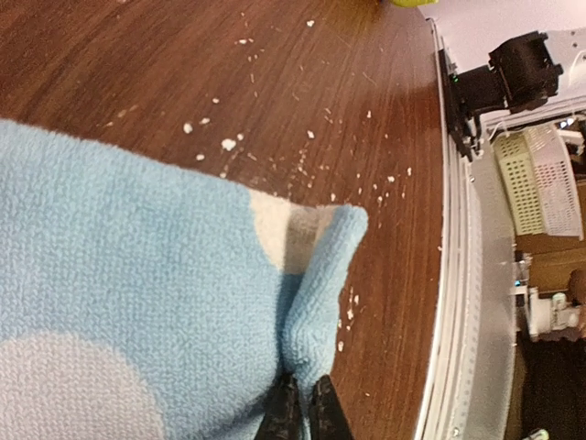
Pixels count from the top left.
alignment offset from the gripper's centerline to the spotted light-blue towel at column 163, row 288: left: 3.1 centimeters, then up: 4.9 centimeters
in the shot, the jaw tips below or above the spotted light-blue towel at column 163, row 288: below
